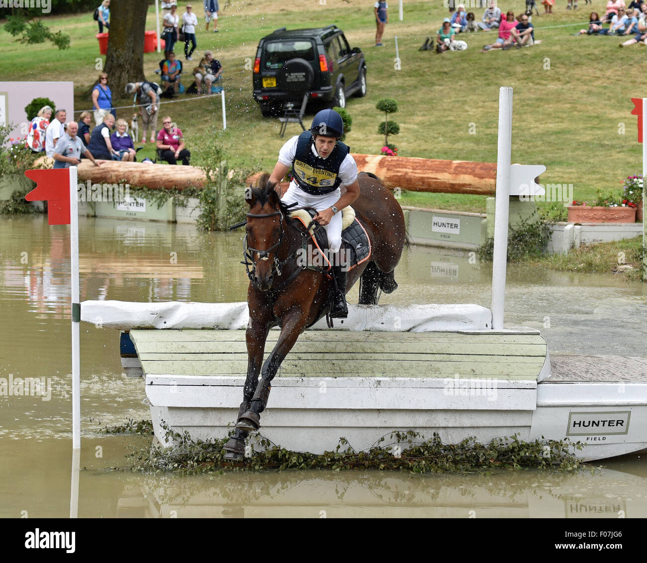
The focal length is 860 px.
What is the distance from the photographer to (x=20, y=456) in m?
5.29

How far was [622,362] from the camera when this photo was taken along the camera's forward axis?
5879 millimetres

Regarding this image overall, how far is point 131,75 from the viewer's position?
969 inches

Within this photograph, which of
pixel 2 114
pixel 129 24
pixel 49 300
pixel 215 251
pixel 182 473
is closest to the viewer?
pixel 182 473

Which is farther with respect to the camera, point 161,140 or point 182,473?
point 161,140

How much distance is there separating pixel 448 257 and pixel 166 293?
189 inches

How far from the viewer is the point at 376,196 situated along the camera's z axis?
657 centimetres

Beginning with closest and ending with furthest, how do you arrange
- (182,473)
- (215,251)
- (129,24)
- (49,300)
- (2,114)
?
(182,473) < (49,300) < (215,251) < (2,114) < (129,24)

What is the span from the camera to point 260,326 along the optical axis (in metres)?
4.96

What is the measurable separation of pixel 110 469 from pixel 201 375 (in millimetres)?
794

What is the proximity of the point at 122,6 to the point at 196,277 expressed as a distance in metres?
16.0

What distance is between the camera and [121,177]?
621 inches

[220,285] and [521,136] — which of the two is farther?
[521,136]

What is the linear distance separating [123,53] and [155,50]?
9.31 meters

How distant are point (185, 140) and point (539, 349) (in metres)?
16.7

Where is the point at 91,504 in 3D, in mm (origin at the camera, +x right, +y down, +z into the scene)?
(-1246, 1198, 4609)

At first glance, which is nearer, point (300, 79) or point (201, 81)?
point (300, 79)

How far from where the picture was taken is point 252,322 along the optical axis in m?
4.97

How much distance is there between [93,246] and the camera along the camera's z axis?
13031mm

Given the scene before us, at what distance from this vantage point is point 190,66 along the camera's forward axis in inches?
1129

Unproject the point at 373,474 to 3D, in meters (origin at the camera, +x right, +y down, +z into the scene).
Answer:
(0.30, 1.16, 5.13)

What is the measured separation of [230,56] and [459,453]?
25433 millimetres

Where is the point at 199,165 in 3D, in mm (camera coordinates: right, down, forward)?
(-2160, -2020, 15000)
